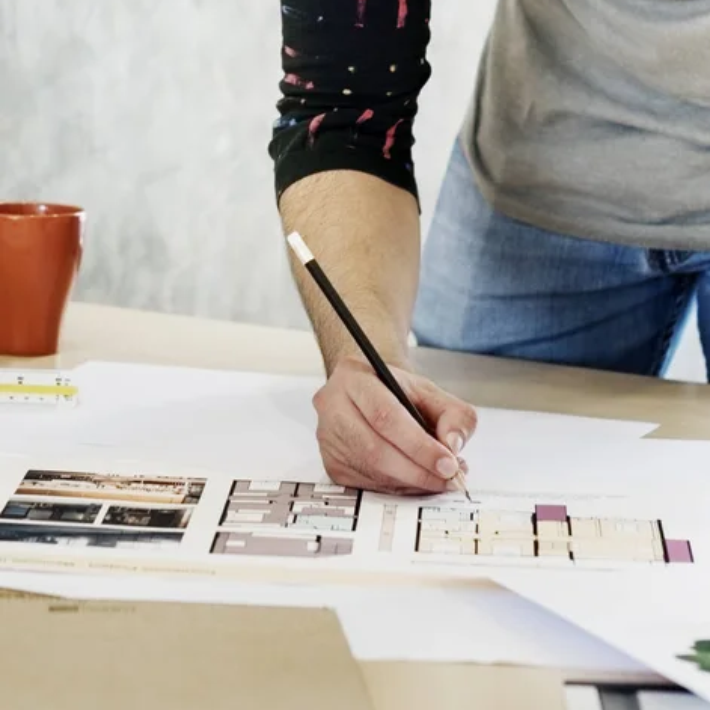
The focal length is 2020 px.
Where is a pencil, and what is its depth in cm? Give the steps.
Pixel: (359, 335)
Endpoints: (290, 232), (471, 498)
Apparent size = sqrt((471 - 290)^2 + (498 - 232)^2) = 322 px
Real size: about 17.5 cm
Distance = focal length * real size / apparent size = 2020 * 17.5 / 322 = 109.8 cm
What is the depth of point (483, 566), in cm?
94.8
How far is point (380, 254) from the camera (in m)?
1.280
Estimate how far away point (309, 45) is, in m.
1.343
